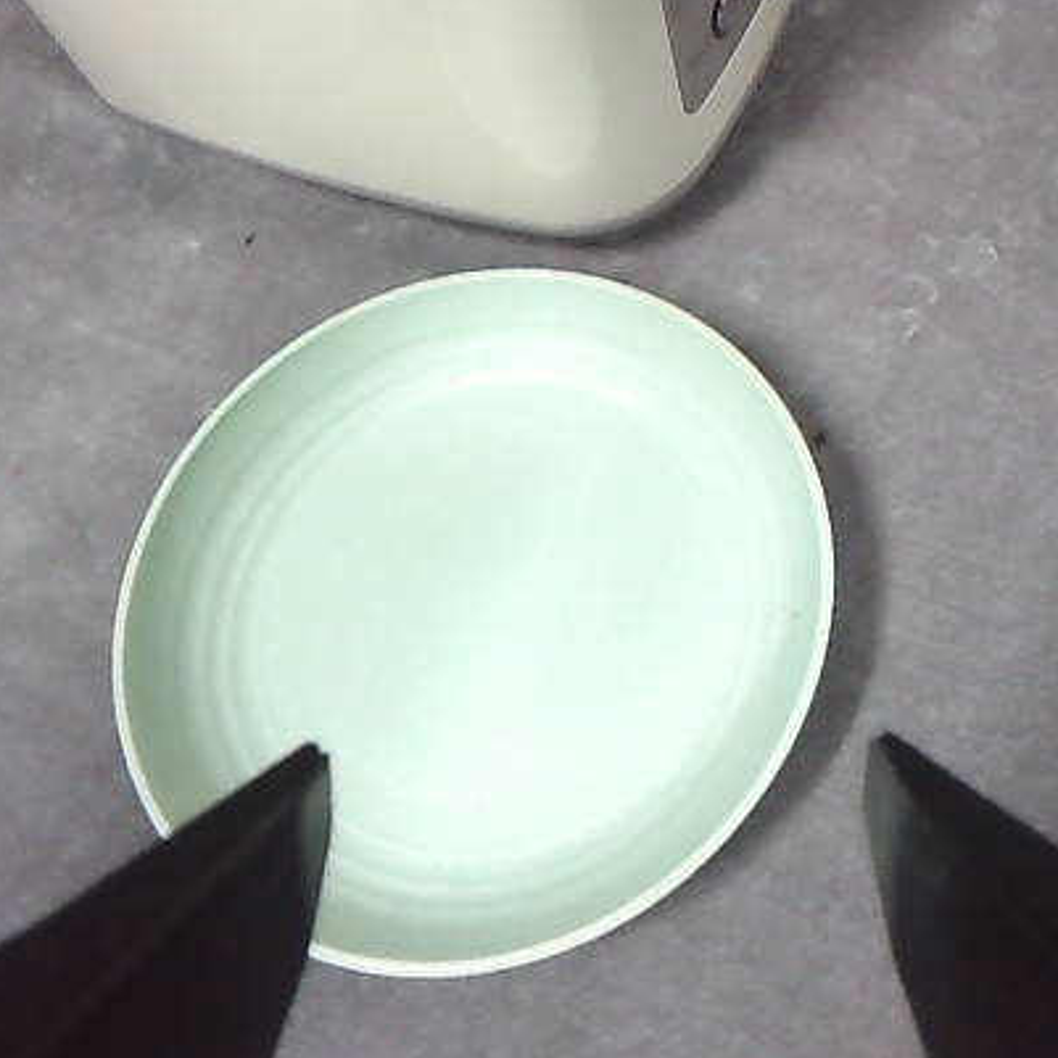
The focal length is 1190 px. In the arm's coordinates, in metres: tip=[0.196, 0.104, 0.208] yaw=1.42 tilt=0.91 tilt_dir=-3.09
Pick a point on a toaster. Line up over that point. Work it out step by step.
Toaster: pixel (518, 46)
Where the gripper would land: (795, 1001)
Offset right in the picture ≈ -0.042 m
Offset up in the picture ≈ 0.212 m
Picture right, in the arm's axes = (cos(yaw), sin(yaw)) = (cos(1.42), sin(1.42)) = (0.150, 0.989)
Picture up, in the arm's axes = (-sin(yaw), cos(yaw)) = (-0.989, 0.150)
Move = offset right × picture right + offset up × picture up = -0.042 × (0.150, 0.989) + 0.212 × (-0.989, 0.150) = (-0.216, -0.010) m
New position = tip + move = (0.196, 0.104) + (-0.216, -0.010) = (-0.020, 0.094) m
Distance to move = √((-0.216)² + (-0.010)²) = 0.216 m
Already lined up (within 0.02 m)? 0.216 ≥ 0.02, so no
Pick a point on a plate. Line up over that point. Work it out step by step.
Plate: pixel (497, 547)
Where the gripper would land: (795, 1001)
Offset right in the picture ≈ -0.076 m
Offset up in the picture ≈ 0.123 m
Picture right, in the arm's axes = (cos(yaw), sin(yaw)) = (cos(1.42), sin(1.42)) = (0.150, 0.989)
Picture up, in the arm's axes = (-sin(yaw), cos(yaw)) = (-0.989, 0.150)
Move = offset right × picture right + offset up × picture up = -0.076 × (0.150, 0.989) + 0.123 × (-0.989, 0.150) = (-0.133, -0.057) m
New position = tip + move = (0.196, 0.104) + (-0.133, -0.057) = (0.063, 0.047) m
Distance to move = √((-0.133)² + (-0.057)²) = 0.145 m
Already lined up (within 0.02 m)? 0.145 ≥ 0.02, so no
